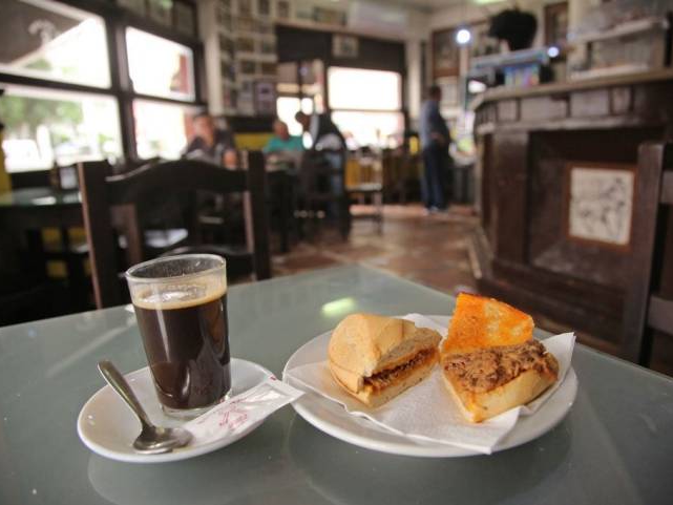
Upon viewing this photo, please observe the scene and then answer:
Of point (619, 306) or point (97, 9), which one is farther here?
point (97, 9)

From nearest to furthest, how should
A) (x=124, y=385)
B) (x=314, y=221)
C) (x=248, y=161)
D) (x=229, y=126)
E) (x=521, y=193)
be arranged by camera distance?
1. (x=124, y=385)
2. (x=248, y=161)
3. (x=521, y=193)
4. (x=314, y=221)
5. (x=229, y=126)

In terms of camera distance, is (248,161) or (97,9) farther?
(97,9)

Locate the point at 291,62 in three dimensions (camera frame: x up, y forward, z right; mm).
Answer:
(3199, 8372, -759)

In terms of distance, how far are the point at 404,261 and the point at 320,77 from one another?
219 inches

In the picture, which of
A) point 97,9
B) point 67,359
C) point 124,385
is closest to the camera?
point 124,385

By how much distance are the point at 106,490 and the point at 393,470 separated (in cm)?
27

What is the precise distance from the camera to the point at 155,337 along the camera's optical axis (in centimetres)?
62

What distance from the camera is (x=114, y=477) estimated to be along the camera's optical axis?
0.49m

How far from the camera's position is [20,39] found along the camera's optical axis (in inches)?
154

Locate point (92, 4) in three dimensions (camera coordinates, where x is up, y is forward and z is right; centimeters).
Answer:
(230, 463, -226)

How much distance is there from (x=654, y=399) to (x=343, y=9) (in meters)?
9.41

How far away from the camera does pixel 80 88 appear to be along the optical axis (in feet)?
15.0

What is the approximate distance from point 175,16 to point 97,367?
6429 millimetres

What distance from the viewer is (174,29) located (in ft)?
20.1

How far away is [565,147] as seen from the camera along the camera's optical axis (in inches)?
107

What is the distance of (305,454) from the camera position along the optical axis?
1.70 feet

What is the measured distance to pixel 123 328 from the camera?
3.03 ft

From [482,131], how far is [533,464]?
3.54m

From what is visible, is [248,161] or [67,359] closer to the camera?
[67,359]

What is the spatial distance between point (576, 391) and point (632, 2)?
12.9ft

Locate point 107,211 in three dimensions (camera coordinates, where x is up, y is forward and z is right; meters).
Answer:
(0.10, 1.25, -0.57)

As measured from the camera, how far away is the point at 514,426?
49 cm
